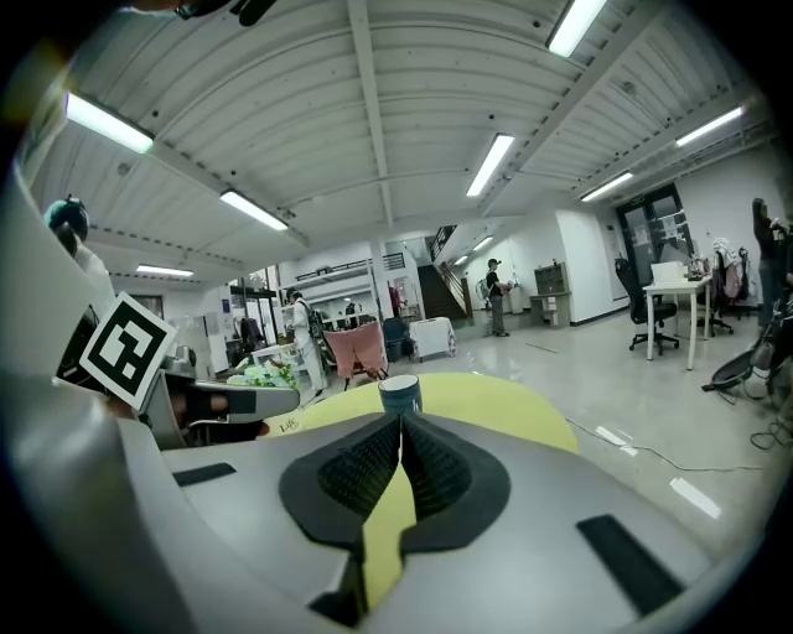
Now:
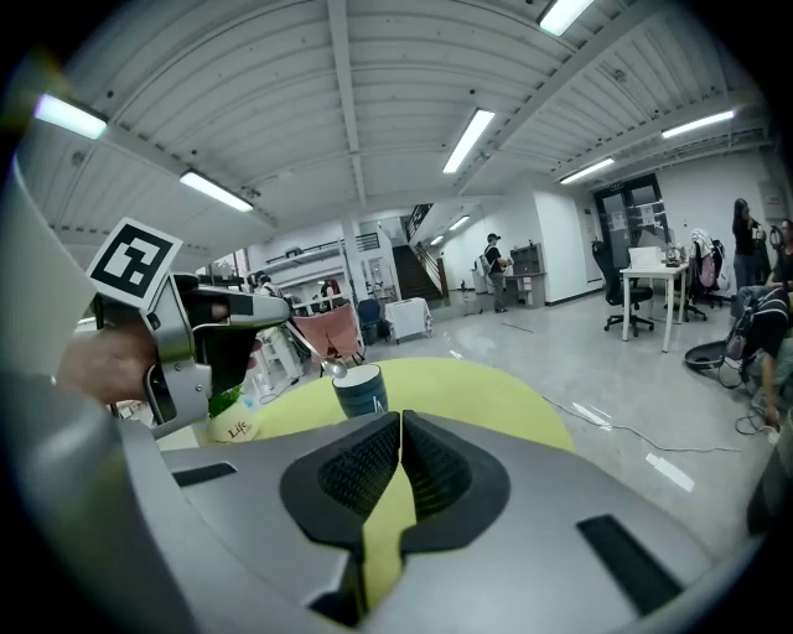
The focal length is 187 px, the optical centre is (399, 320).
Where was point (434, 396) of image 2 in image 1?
[461, 404]
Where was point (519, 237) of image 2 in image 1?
[543, 256]
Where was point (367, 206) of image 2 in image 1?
[393, 227]
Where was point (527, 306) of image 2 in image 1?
[552, 326]
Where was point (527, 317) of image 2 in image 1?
[551, 337]
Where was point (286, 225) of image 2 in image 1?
[318, 245]
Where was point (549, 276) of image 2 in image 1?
[574, 295]
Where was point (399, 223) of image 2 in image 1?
[424, 244]
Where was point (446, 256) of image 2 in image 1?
[470, 276]
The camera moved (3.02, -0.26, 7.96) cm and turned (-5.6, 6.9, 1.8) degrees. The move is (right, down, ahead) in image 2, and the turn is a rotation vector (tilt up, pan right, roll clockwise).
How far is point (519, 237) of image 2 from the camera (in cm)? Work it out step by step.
Match in image 1: (543, 256)
Lens distortion: too large to triangulate
Depth: about 393.8 cm
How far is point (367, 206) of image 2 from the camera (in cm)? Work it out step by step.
Match in image 1: (393, 227)
Lens distortion: too large to triangulate
Depth: about 372.1 cm
